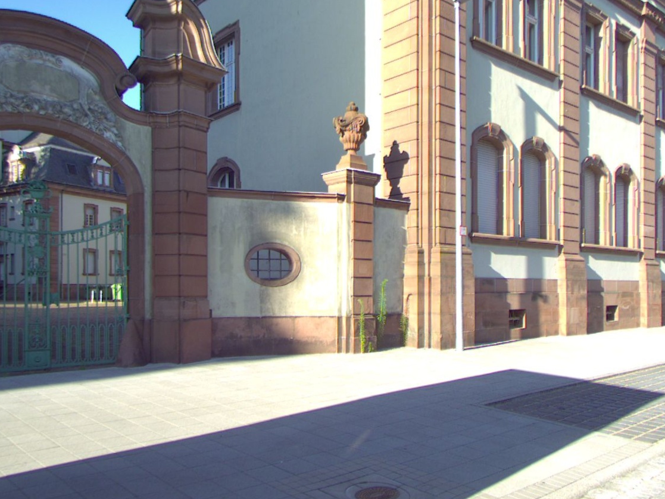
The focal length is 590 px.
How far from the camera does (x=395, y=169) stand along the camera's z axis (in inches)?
523

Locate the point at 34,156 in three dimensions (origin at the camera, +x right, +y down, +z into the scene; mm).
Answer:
(-27865, -8378, 53250)

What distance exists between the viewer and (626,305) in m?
19.0

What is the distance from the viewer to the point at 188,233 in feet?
33.0

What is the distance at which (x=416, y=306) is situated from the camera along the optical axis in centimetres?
1257

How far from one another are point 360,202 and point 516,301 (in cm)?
545

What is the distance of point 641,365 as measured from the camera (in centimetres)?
1047

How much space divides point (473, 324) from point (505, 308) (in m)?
1.70

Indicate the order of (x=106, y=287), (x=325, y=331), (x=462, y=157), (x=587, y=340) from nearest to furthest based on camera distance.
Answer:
(x=106, y=287) < (x=325, y=331) < (x=462, y=157) < (x=587, y=340)

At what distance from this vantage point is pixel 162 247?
10015mm

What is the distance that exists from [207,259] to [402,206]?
4550 mm

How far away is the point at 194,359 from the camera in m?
9.91

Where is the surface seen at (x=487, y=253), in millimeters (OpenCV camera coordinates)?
(3544, 118, 14151)

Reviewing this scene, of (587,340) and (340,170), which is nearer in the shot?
(340,170)

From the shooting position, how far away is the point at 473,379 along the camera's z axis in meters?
8.80

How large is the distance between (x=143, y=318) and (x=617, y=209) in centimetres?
1501

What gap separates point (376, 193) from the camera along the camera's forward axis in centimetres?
1213

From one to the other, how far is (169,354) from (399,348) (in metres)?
4.68

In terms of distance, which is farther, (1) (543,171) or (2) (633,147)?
(2) (633,147)

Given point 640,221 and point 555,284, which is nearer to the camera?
point 555,284

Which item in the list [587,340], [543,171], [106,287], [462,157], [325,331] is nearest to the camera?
[106,287]

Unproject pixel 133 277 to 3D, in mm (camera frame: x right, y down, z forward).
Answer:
(-3443, 454, 9878)

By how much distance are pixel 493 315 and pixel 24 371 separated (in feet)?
33.2
